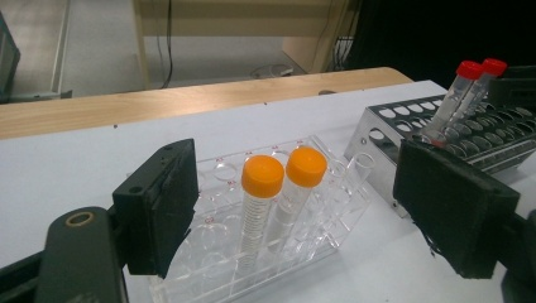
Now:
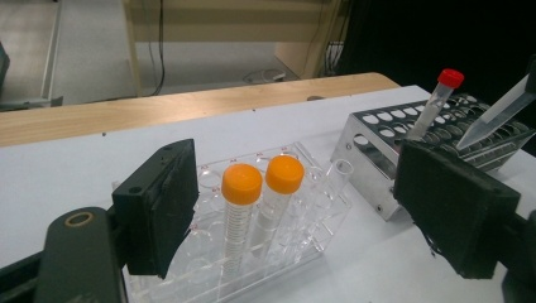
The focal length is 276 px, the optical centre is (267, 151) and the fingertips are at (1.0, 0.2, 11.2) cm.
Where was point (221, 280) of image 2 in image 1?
[236, 276]
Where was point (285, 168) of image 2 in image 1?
[307, 160]
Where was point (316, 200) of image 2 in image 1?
[334, 194]
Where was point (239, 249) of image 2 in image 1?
[256, 244]
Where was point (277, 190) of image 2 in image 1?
[298, 183]
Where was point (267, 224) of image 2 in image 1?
[285, 218]
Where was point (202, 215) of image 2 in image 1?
[218, 208]
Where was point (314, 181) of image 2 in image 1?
[333, 175]
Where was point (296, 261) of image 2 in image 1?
[310, 258]
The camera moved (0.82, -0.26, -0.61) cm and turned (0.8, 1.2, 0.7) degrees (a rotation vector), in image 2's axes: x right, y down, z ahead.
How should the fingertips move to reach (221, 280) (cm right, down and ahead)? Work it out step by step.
Same point in image 1: (236, 276)
Lens distortion: small
Without the rotation = (236, 276) rotated by (-0.8, -1.2, -0.7) degrees = (231, 281)
Disparity in x = 231 − 221 = 10 px
Pixels from centre = 231 − 267 = -36 px
Depth = (focal length × move right − pixels from centre × move ahead) ÷ disparity = (276 × 0.82 − (-36) × (-0.61)) ÷ 10 = (226.32 − 21.96) ÷ 10 = 204.36 ÷ 10 = 20.4 cm
Right of the camera ≈ -3.4 cm
Down from the camera ≈ 9.7 cm
Offset = (right, down, depth) − fingertips = (-3.4, 9.7, 20.4) − (1.0, 0.2, 11.2) = (-4.4, 9.5, 9.2) cm
Between the fingers? no
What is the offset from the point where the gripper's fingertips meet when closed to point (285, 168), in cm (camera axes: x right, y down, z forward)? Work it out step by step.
Same point in image 1: (307, 160)
Lens distortion: small, but the parallax is too slight for a reliable depth
Depth ≈ 15.2 cm
Right of the camera = (x − centre x) × depth ÷ focal length = (285 − 267) × 15.2 ÷ 276 = 1.0 cm
Down from the camera = (y − centre y) × depth ÷ focal length = (168 − 151) × 15.2 ÷ 276 = 0.9 cm
Offset = (right, down, depth) − fingertips = (1.0, 0.9, 15.2) − (1.0, 0.2, 11.2) = (0.0, 0.7, 4.0) cm
Between the fingers? no
